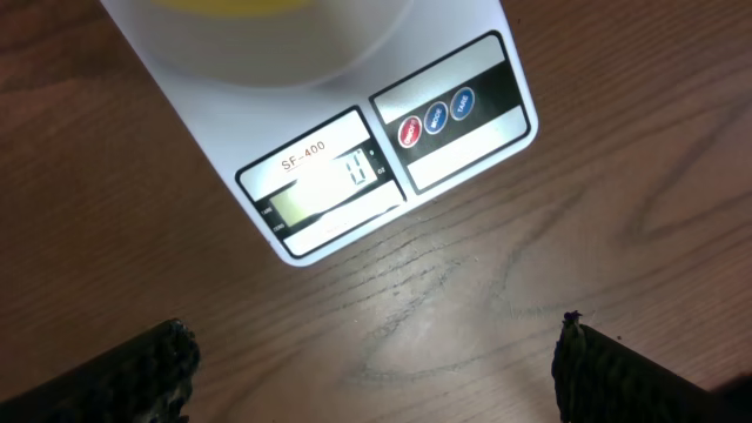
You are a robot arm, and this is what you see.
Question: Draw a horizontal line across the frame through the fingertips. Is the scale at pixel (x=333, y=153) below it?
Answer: No.

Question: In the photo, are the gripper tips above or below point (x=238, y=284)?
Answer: Below.

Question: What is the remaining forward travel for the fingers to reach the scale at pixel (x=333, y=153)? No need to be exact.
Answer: ~11 centimetres.

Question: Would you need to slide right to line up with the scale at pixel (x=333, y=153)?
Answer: No.

